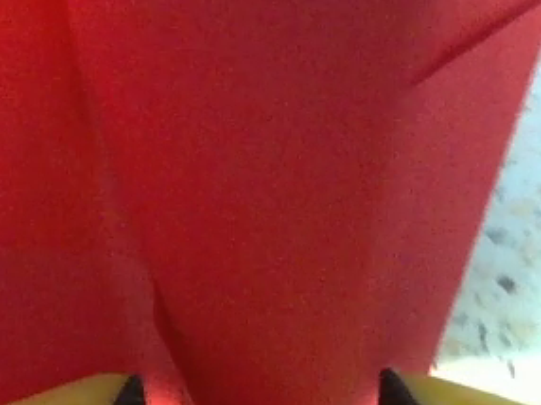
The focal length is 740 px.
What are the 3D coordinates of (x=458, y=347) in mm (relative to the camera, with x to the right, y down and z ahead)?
(26, 20, 106)

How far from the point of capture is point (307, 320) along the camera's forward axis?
3.92 inches

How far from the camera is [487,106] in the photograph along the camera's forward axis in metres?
0.094

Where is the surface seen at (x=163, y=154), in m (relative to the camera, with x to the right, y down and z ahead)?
(-0.013, -0.006, 0.092)

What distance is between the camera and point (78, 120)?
0.091m

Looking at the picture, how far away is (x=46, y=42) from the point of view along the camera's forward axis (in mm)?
88

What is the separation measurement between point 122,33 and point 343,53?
27mm

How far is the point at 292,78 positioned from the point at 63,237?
0.117 feet

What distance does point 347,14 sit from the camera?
0.287 feet

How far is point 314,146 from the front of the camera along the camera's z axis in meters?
0.092

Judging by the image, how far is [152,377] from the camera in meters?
0.102

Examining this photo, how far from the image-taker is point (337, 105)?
0.091 meters

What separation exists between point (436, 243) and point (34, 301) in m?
0.053

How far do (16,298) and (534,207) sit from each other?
6.9 cm

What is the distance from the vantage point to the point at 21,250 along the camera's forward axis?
95 mm

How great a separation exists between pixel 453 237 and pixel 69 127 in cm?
5.2

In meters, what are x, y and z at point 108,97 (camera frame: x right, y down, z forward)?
(-0.020, -0.013, 0.090)

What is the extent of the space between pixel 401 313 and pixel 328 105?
3.1 centimetres
